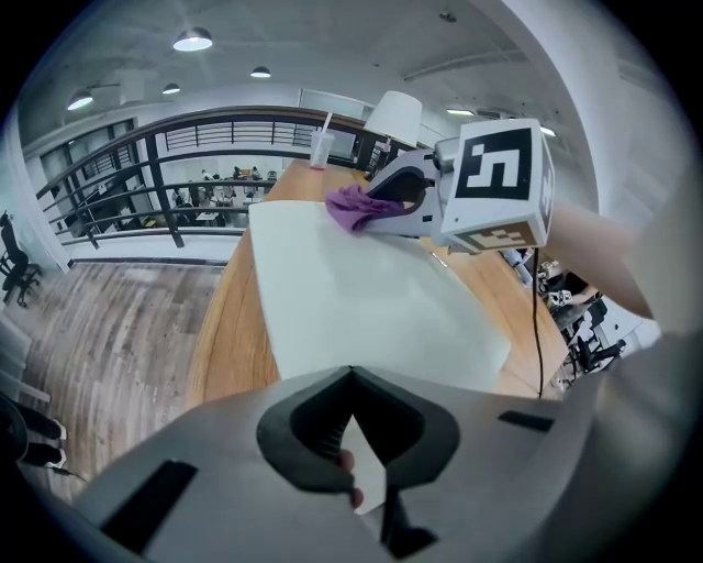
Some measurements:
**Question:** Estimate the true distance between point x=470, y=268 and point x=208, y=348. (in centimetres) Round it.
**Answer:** 53

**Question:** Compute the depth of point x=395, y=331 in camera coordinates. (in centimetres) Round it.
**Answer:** 14

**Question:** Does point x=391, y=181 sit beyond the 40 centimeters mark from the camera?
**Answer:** No.

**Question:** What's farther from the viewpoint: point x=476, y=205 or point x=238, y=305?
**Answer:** point x=238, y=305

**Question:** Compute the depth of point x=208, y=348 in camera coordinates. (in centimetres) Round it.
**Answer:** 13

